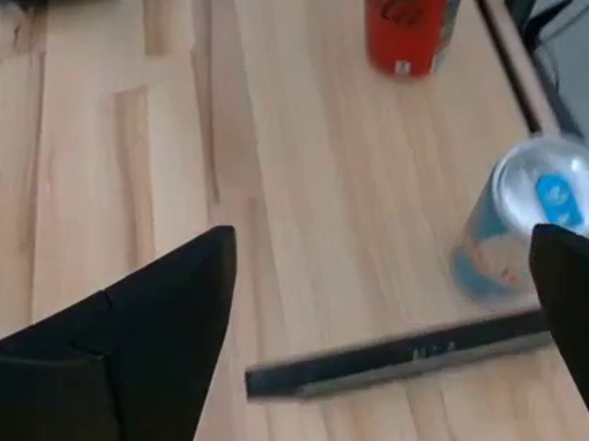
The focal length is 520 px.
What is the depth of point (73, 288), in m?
0.388
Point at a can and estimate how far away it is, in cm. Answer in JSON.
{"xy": [411, 21], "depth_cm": 33.5}
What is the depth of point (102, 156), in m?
0.435
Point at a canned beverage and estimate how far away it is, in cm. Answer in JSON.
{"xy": [549, 185], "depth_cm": 21.9}
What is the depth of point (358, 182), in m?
0.369
